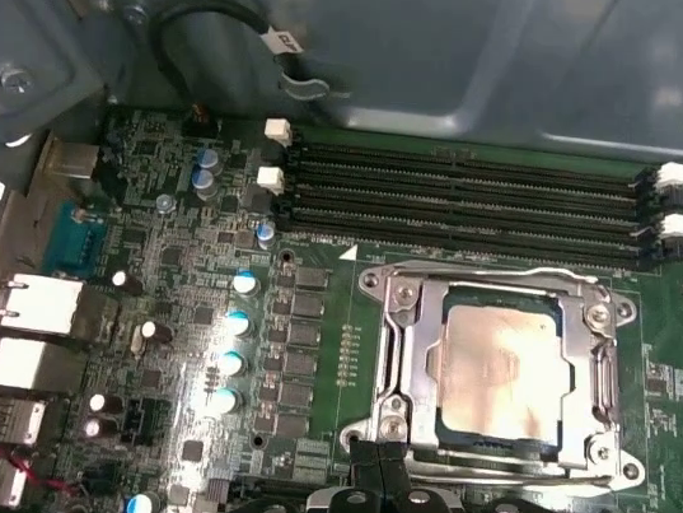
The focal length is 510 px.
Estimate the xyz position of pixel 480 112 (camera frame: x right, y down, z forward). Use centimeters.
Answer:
(5.2, -5.4, 19.1)

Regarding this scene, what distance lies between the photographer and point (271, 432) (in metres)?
0.170

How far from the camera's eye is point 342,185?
19.6 centimetres

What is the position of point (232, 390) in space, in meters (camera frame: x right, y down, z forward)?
(-0.037, 0.046, 0.172)

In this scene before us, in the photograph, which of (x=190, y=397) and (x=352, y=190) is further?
(x=352, y=190)

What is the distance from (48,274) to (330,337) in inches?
3.98

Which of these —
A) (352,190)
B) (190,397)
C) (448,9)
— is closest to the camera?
(448,9)

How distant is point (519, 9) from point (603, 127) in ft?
0.226

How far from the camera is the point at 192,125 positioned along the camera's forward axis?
207 mm

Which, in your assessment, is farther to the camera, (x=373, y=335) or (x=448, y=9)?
(x=373, y=335)

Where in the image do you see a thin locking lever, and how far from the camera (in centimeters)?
(603,381), 17.0 centimeters

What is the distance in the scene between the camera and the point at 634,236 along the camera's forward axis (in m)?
0.188

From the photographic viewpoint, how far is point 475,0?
5.71 inches

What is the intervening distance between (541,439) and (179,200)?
156 mm

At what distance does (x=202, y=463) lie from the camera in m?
0.167

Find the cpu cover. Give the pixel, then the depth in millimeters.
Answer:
[420,329], 175 millimeters

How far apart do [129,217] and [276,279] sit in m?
0.063

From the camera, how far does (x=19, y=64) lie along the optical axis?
132 mm

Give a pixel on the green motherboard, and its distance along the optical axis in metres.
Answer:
(313, 381), 0.173 metres

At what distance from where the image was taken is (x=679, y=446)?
0.169 meters
